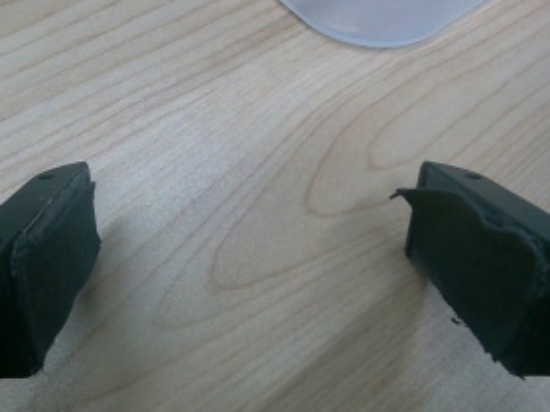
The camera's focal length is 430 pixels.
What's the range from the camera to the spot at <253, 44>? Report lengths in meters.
0.131 m
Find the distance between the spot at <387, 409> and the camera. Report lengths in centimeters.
9.5 cm
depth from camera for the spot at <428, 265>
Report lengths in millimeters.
95 mm
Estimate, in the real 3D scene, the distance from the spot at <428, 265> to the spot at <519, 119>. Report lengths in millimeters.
64 mm
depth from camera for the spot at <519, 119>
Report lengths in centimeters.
13.1 cm
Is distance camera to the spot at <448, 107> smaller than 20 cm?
Yes
